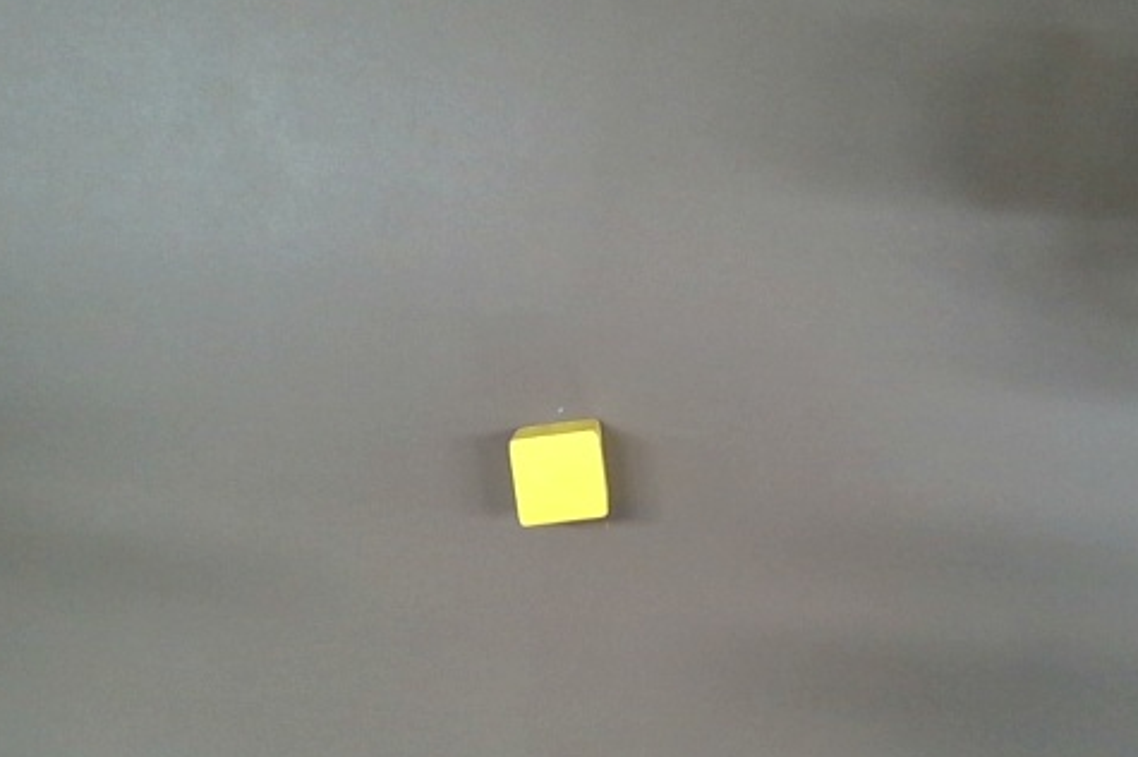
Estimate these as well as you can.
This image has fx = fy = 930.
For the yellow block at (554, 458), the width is 5 centimeters.
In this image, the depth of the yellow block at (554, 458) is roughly 51 centimeters.
